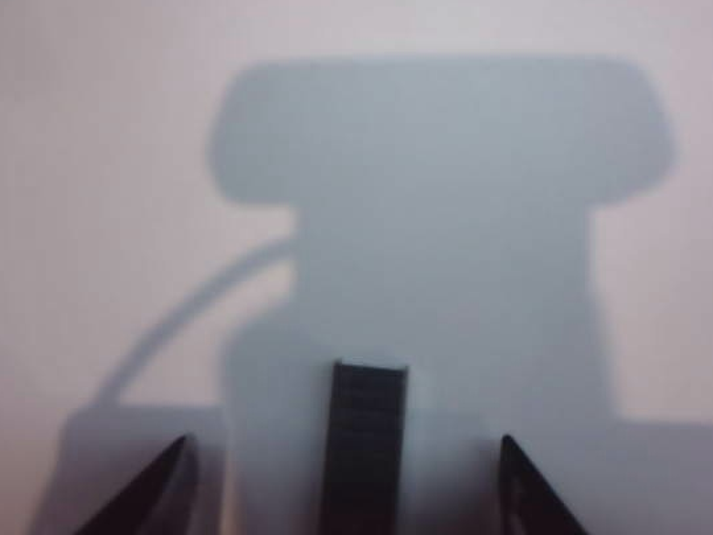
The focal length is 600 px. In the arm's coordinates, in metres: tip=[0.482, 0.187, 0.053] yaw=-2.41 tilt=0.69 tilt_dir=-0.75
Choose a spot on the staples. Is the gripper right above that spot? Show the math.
Staples: at (363, 443)
Going straight down, the gripper lands at: (349, 445)
Offset right in the picture ~ 0.002 m
Offset up in the picture ~ 0.001 m
Picture right, in the arm's axes = (cos(yaw), sin(yaw)) = (cos(-2.41), sin(-2.41)) = (-0.744, -0.668)
Picture up, in the arm's axes = (-sin(yaw), cos(yaw)) = (0.668, -0.744)
Move = offset right * picture right + offset up * picture up = 0.002 * (-0.744, -0.668) + 0.001 * (0.668, -0.744) = (-0.001, -0.002) m
Goal = tip + move = (0.482, 0.187) + (-0.001, -0.002) = (0.481, 0.185) m
Distance to move = sqrt((-0.001)**2 + (-0.002)**2) = 0.002 m
Lined up (within 0.02 m)? 0.002 < 0.02, so yes
